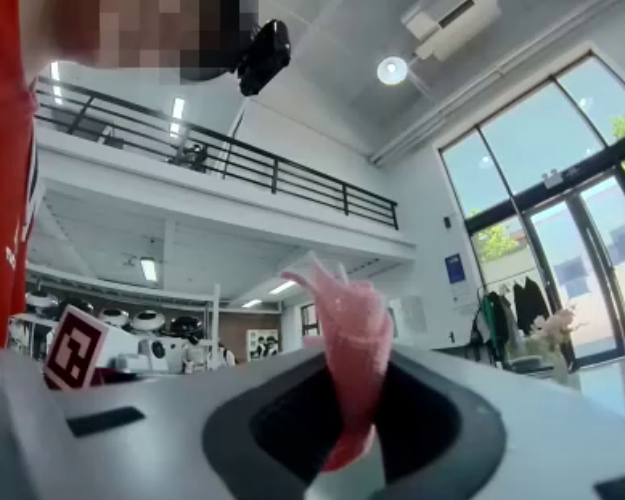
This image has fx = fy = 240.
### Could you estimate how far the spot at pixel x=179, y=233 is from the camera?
3400 mm

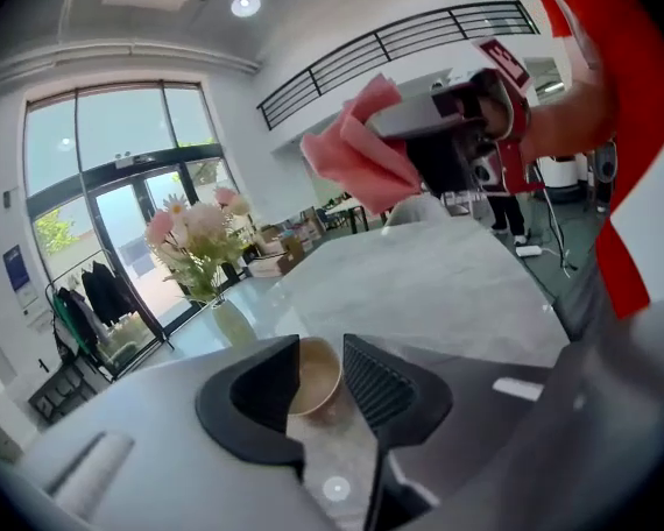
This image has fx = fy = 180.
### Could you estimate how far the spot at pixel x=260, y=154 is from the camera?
3251 mm

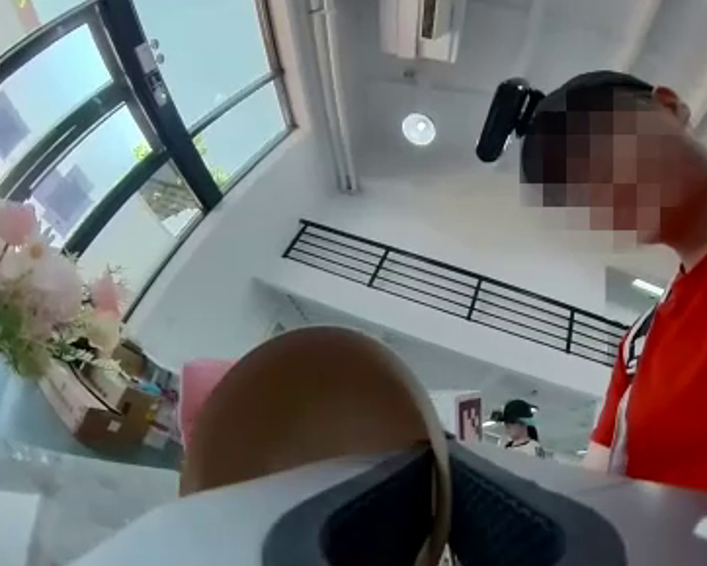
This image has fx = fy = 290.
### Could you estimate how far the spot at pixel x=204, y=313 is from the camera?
3733 mm

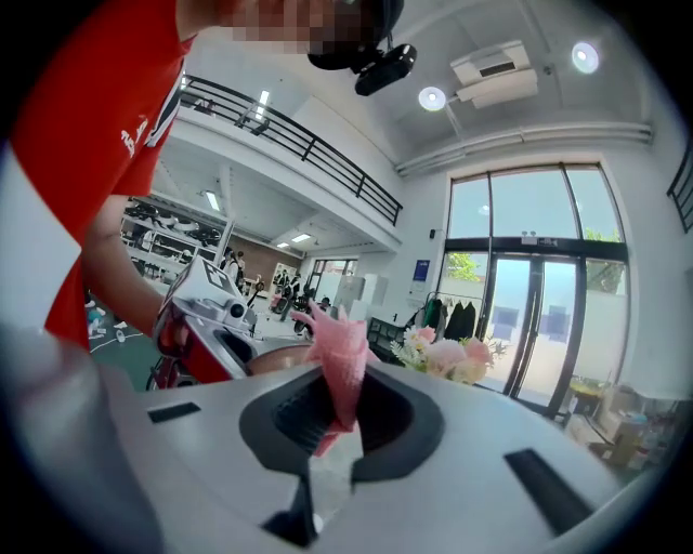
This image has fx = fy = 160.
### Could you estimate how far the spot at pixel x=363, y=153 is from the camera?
3306 mm

